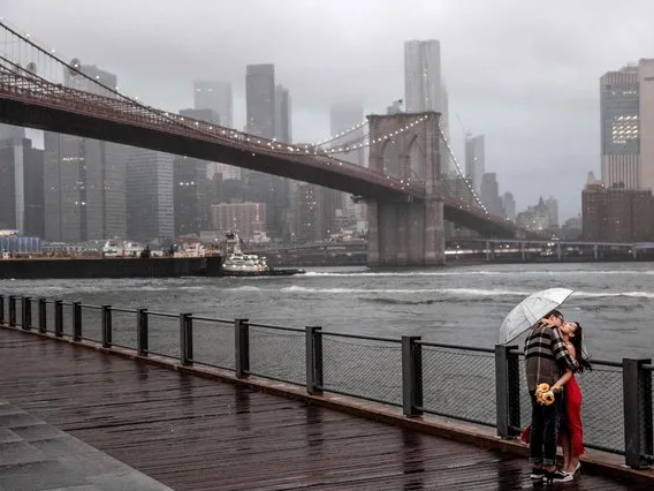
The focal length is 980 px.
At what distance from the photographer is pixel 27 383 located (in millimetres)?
13597

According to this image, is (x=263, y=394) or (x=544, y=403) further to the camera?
(x=263, y=394)

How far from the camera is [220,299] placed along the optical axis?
209 feet

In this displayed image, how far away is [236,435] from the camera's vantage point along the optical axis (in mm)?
9357

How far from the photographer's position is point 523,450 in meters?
8.07

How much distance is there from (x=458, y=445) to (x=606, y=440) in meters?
6.16

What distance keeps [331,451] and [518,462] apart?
1625mm

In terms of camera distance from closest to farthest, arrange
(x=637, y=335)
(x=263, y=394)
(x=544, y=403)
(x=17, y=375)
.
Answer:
(x=544, y=403)
(x=263, y=394)
(x=17, y=375)
(x=637, y=335)

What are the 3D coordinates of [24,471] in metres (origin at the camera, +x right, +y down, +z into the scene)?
(-2.25, 1.69, 7.35)

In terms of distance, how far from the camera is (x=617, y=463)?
7.43 meters

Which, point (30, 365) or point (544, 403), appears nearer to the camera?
point (544, 403)

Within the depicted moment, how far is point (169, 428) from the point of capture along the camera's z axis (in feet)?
32.3

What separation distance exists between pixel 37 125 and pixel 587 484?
72.0 metres

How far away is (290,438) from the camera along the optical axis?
29.9 ft

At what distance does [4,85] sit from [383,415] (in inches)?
2562

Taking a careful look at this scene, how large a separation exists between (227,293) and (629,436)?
6590cm

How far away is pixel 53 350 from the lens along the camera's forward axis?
18.6 meters

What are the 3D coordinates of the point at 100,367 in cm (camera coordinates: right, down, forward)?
(-357, 192, 1555)

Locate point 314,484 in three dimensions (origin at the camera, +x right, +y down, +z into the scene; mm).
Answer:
(-88, 1737, 7161)

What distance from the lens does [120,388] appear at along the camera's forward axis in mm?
12822

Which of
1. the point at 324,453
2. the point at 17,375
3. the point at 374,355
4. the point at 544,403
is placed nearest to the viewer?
the point at 544,403

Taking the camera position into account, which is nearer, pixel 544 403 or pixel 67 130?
pixel 544 403

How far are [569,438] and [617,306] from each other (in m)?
46.7
